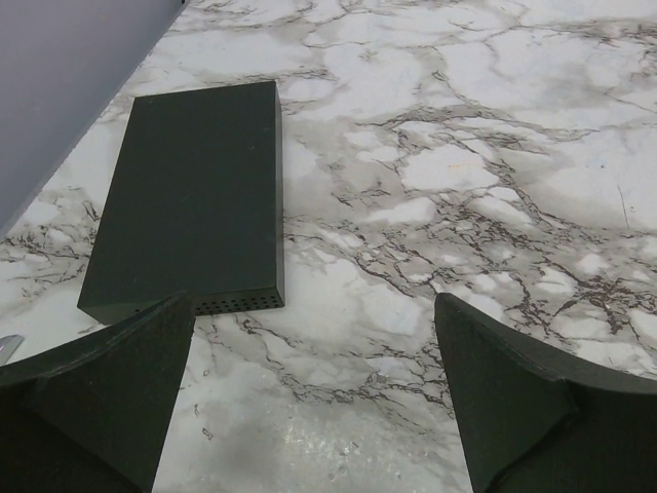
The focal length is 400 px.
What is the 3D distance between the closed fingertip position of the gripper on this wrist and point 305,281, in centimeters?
7.2

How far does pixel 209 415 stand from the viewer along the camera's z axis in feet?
0.61

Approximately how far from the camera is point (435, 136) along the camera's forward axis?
0.27m

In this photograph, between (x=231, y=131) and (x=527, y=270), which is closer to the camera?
(x=527, y=270)

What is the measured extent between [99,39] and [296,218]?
0.27 m

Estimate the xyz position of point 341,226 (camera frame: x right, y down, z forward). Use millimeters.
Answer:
(6, -15, 238)

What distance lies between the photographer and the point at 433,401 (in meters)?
0.18

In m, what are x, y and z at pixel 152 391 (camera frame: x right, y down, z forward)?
(-0.051, 0.040, 0.114)

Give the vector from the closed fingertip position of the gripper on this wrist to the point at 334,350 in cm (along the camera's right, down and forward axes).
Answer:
(0.8, 3.0, 5.0)

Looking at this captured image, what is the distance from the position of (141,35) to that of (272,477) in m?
0.42

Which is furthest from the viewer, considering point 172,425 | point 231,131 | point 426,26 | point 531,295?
point 426,26

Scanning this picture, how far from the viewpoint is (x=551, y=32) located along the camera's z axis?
32.2 cm

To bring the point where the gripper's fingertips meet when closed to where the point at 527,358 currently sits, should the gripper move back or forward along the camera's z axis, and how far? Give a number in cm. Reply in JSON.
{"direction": "back", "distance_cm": 6.4}

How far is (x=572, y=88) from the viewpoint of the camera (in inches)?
11.25

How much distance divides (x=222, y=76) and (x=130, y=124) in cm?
9.6

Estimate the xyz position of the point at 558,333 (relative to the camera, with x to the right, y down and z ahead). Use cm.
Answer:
(11.1, 4.0, 19.5)

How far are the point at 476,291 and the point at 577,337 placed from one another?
0.05m

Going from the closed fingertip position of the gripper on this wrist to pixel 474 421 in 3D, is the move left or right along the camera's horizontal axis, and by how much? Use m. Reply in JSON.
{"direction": "right", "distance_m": 0.045}

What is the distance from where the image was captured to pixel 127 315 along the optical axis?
8.10 inches

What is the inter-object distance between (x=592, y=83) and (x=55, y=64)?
41.1 cm

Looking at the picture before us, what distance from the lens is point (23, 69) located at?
29.4cm

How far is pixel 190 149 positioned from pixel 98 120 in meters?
0.12

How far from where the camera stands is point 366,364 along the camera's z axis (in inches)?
7.66

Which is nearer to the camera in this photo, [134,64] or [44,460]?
[44,460]

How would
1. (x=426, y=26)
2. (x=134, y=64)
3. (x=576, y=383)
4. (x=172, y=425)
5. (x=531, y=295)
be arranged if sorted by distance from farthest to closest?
(x=134, y=64) → (x=426, y=26) → (x=531, y=295) → (x=172, y=425) → (x=576, y=383)

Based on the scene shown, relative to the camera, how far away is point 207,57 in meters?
0.34
